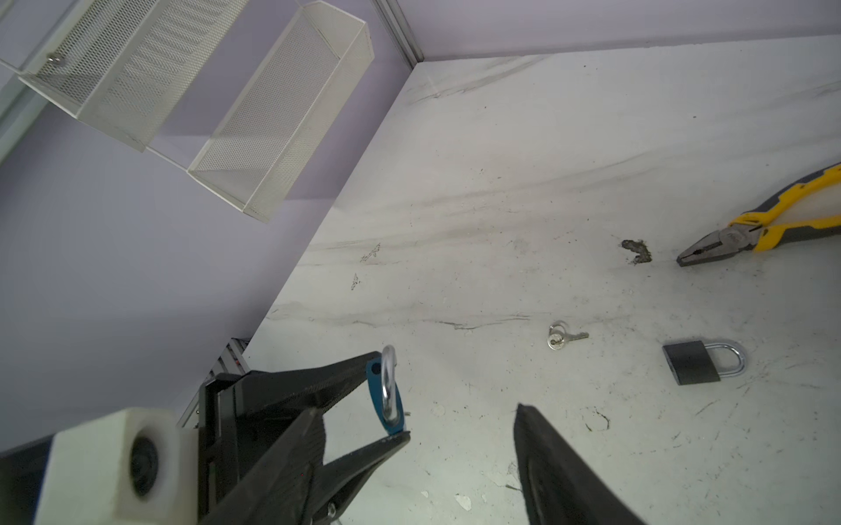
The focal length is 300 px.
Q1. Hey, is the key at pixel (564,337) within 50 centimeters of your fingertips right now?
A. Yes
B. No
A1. A

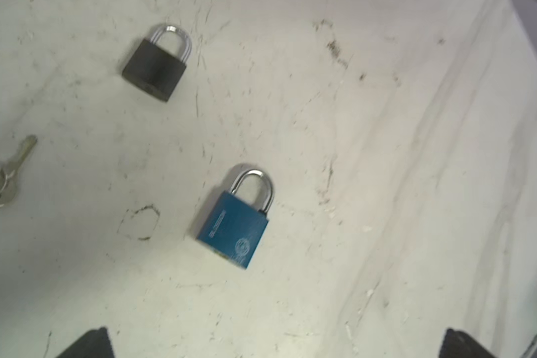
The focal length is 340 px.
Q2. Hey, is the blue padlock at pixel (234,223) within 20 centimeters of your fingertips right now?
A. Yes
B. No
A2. A

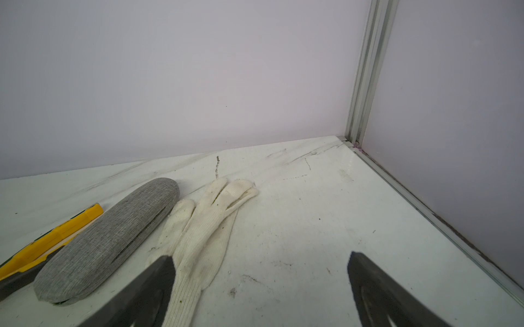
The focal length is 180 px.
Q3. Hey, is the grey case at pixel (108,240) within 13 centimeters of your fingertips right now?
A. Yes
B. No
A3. B

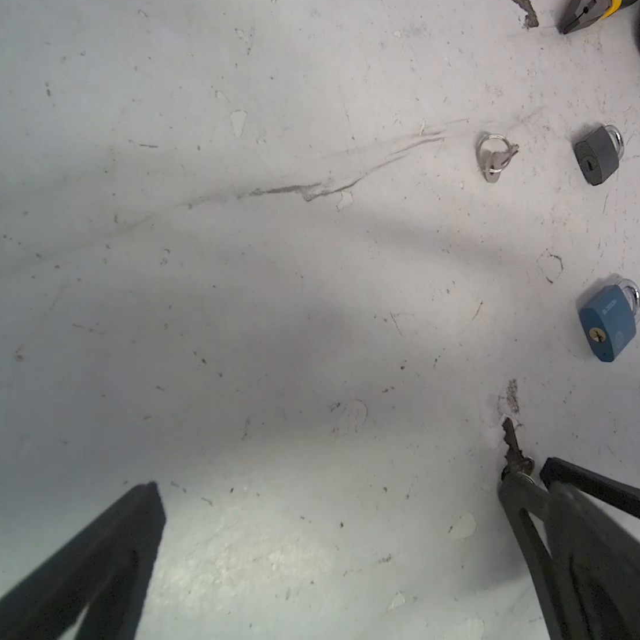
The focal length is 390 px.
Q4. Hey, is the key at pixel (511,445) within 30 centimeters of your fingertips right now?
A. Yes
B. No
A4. A

